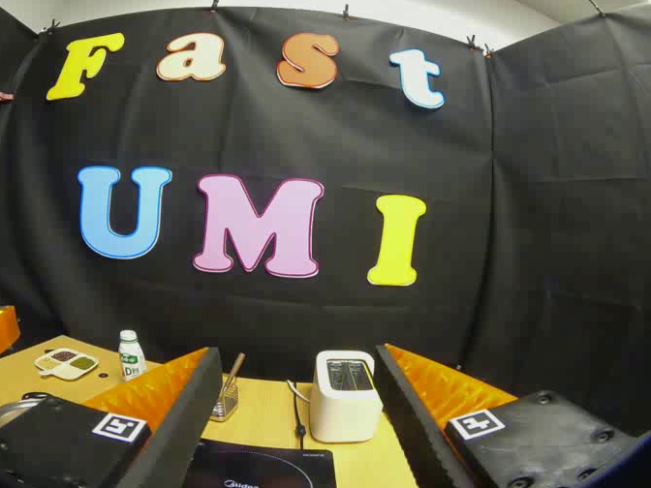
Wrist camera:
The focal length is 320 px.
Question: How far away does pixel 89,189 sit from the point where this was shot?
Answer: roughly 0.768 m

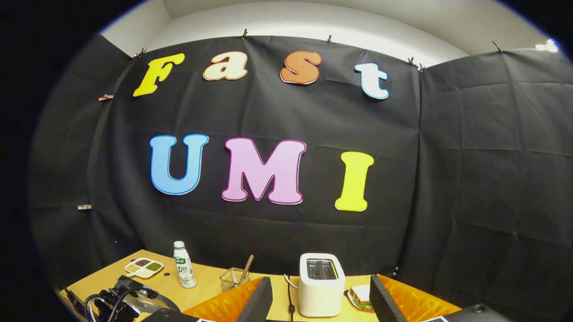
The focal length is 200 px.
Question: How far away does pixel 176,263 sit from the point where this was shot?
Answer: roughly 0.528 m

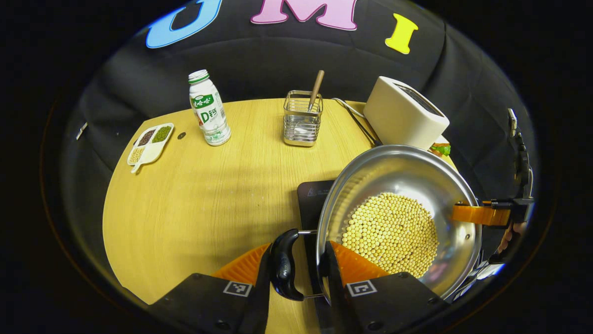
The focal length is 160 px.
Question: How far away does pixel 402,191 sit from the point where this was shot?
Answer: roughly 0.229 m

